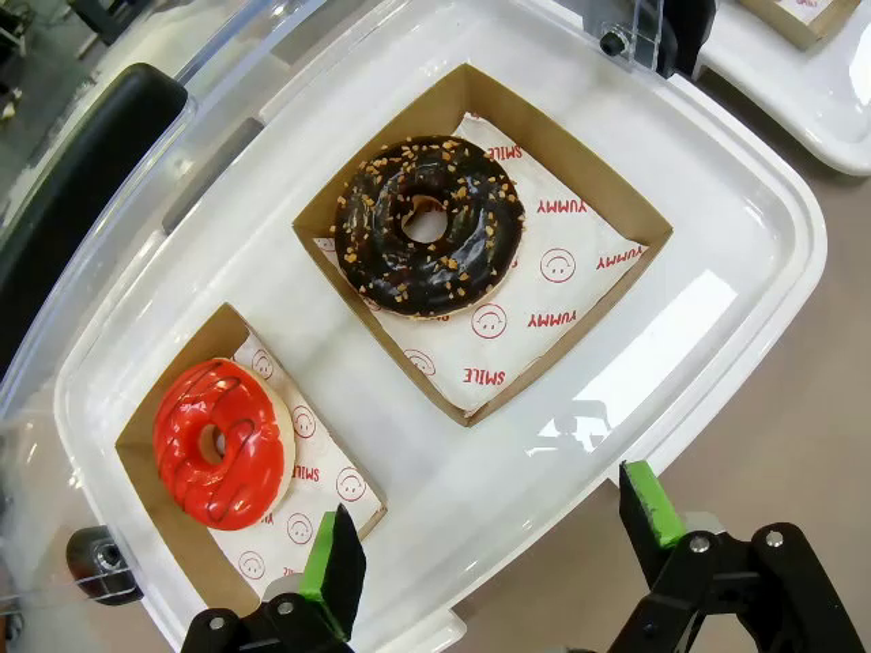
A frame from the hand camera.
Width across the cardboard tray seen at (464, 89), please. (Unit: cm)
15cm

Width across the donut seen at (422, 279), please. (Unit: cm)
9cm

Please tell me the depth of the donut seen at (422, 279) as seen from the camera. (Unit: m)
0.22m

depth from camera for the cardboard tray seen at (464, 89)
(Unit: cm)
25cm

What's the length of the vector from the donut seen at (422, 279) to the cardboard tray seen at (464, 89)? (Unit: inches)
4in

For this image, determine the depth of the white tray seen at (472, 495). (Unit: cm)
23cm

